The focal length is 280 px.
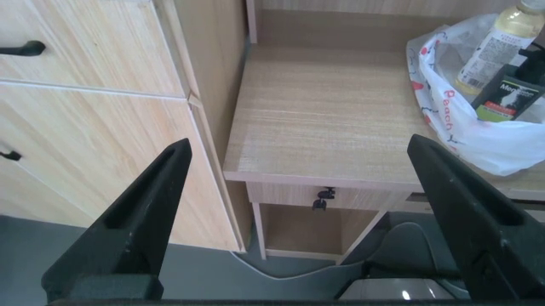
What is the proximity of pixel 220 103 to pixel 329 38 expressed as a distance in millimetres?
307

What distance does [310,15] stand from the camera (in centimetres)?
67.6

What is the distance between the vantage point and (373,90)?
0.537m

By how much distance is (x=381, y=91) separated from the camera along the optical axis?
53.5 cm

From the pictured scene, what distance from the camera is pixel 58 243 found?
110.7cm

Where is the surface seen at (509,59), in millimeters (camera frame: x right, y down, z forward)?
(393, -166, 461)

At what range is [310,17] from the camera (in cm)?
67.2

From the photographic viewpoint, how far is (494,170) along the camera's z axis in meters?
0.409

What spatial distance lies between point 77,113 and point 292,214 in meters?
0.738

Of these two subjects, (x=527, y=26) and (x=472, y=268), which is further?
(x=527, y=26)

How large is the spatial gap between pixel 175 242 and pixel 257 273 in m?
0.307

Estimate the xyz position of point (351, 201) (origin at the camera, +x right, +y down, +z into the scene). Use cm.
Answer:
(14.9, 7.6, 52.4)

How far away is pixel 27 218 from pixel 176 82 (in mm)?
1091

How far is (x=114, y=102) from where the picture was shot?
0.400 meters

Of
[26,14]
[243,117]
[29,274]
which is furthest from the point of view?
[29,274]

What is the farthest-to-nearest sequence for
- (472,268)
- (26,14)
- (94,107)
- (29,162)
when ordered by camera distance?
(29,162), (94,107), (26,14), (472,268)

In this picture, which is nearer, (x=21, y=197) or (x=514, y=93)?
(x=514, y=93)

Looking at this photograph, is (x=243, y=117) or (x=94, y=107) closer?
(x=94, y=107)

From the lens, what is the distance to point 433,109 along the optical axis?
1.534ft

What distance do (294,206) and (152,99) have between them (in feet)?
2.402

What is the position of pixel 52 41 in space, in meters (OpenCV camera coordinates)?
(-0.251, -0.138, 0.327)

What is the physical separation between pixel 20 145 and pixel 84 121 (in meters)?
0.219

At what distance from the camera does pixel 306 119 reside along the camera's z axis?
0.495 meters
